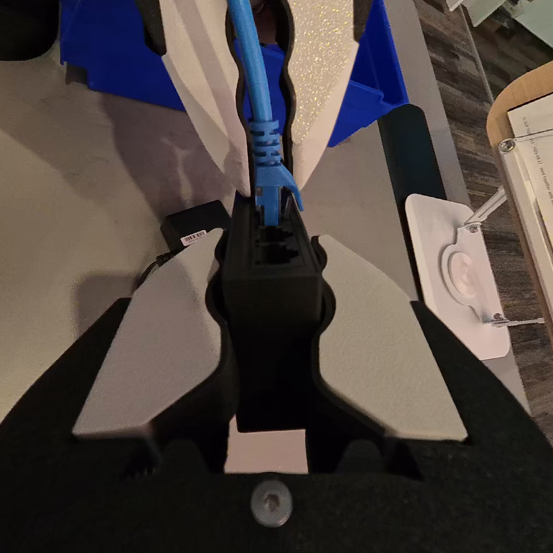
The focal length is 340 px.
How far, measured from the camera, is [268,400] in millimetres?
98

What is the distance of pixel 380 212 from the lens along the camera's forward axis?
0.428 m

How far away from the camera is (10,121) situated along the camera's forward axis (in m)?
0.245

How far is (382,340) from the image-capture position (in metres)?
0.081

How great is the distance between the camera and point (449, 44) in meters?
2.490

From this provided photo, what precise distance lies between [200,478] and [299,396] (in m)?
0.049

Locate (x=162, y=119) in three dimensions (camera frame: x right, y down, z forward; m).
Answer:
(-0.104, -0.144, 0.307)

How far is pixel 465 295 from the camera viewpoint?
0.458 m

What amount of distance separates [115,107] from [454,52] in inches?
120.23

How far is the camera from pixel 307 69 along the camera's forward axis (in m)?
0.117

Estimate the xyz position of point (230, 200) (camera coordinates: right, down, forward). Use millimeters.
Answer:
(-42, -73, 321)

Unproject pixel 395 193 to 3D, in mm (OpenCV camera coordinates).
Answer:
(160, -112, 454)

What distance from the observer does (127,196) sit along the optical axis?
275 mm

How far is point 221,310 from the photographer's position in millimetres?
103

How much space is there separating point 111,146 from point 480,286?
0.487 meters
